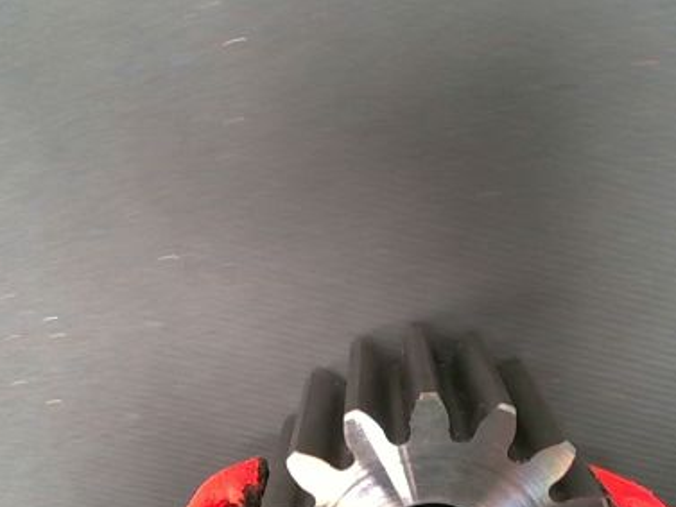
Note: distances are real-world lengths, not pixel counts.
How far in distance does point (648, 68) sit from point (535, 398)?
4.5cm

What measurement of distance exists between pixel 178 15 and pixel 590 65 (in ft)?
0.17

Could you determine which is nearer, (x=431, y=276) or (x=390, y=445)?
(x=390, y=445)

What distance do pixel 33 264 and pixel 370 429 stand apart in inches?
2.13

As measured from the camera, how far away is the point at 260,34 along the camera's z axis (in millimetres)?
91

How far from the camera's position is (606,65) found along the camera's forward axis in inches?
3.55

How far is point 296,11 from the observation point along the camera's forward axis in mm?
90

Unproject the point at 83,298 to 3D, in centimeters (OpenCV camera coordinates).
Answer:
(-3.6, 0.6, 9.8)

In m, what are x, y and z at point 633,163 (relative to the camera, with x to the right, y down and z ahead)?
(0.039, -0.012, 0.093)

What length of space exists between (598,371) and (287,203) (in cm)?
5.0

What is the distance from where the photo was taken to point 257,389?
10.0 centimetres

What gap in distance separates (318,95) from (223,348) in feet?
0.12

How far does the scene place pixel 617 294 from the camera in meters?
0.10

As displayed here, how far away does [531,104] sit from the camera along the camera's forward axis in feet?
0.30

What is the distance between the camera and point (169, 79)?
92 millimetres

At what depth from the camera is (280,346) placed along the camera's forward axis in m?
0.10

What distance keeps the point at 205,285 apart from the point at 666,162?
64 mm

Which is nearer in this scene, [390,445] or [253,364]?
[390,445]

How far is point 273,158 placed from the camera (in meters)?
0.09

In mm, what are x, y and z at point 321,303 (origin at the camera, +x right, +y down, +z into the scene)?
(-2, 7, 98)
